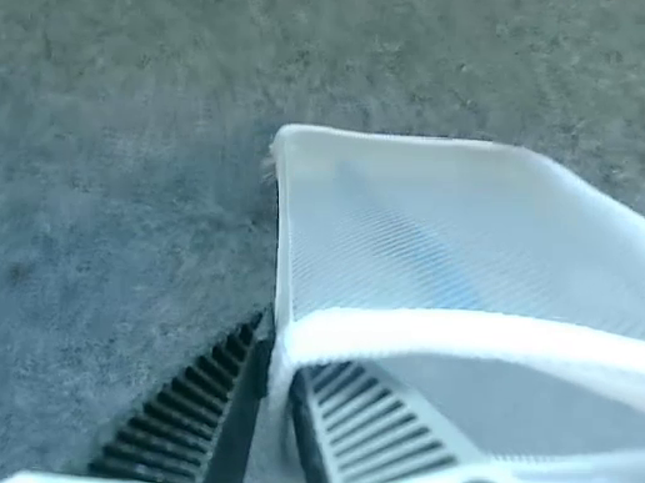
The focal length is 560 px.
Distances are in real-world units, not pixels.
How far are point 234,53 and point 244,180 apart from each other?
0.281ft

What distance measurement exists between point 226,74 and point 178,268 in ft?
0.399

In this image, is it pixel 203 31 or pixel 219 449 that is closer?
pixel 219 449

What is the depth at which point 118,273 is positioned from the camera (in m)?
0.284

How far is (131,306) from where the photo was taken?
27.8cm

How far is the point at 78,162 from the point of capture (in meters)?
0.308

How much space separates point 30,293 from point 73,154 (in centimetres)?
8.2

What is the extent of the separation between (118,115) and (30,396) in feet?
0.519

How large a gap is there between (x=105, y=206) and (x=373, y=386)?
235 millimetres

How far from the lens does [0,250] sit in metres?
0.289

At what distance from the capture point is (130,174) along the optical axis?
305 millimetres

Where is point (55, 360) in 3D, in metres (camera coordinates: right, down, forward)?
(-0.129, 0.058, 0.268)

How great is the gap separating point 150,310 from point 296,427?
0.612 feet

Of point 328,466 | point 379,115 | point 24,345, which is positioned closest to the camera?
point 328,466

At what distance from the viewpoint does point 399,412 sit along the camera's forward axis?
96 millimetres

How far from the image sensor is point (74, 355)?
10.60 inches

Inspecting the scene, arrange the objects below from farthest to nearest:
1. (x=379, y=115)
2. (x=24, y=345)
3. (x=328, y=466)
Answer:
(x=379, y=115) > (x=24, y=345) > (x=328, y=466)

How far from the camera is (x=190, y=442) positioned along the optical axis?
91 millimetres

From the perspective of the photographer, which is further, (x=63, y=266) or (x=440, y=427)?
(x=63, y=266)

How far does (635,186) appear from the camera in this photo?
0.984 feet

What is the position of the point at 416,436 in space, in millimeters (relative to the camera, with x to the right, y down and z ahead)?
(15, 31, 91)

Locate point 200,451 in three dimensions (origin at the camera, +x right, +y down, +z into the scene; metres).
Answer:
(-0.019, 0.033, 0.089)

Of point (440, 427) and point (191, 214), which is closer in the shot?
point (440, 427)
